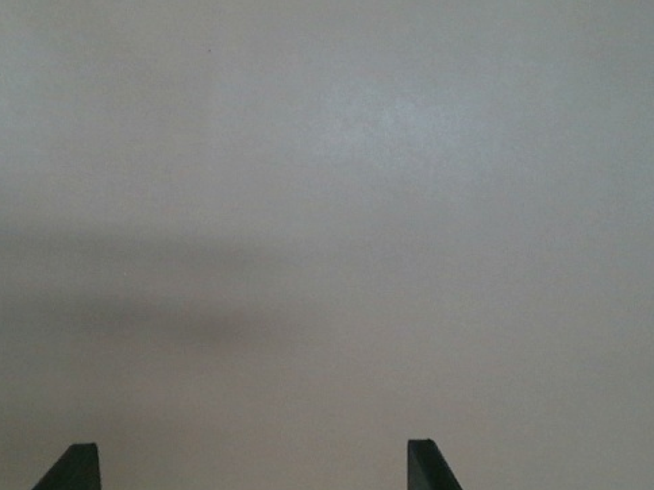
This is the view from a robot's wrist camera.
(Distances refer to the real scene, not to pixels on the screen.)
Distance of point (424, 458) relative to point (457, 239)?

Best guess: 50.4 cm.

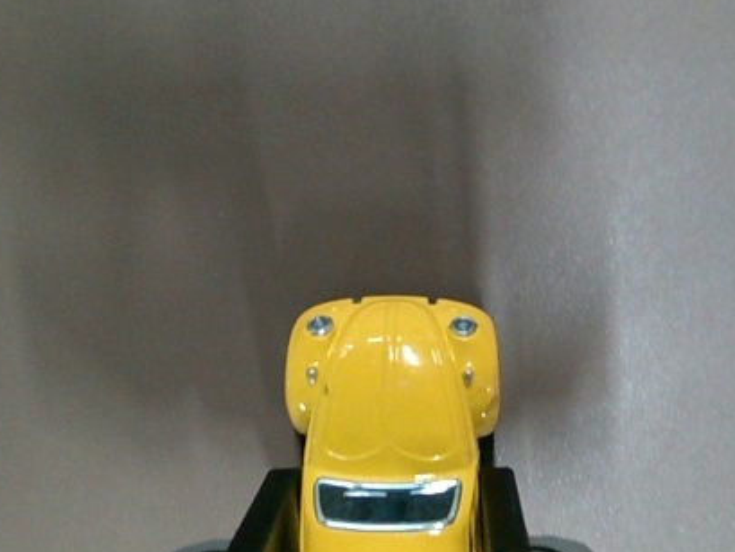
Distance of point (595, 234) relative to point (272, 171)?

Best guess: 7.7 cm.

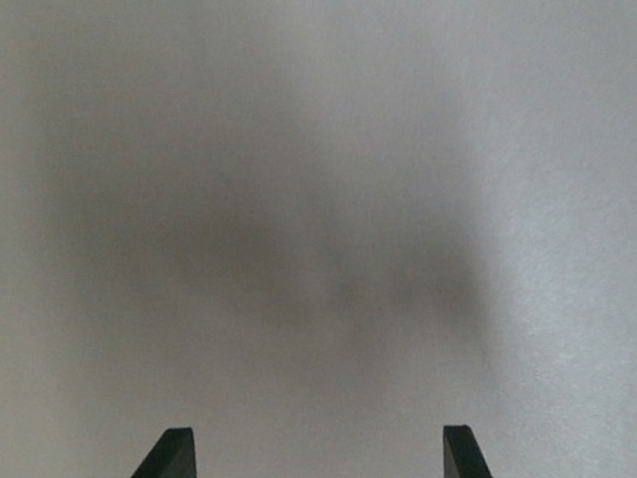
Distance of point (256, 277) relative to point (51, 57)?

Best guess: 18.0 cm.

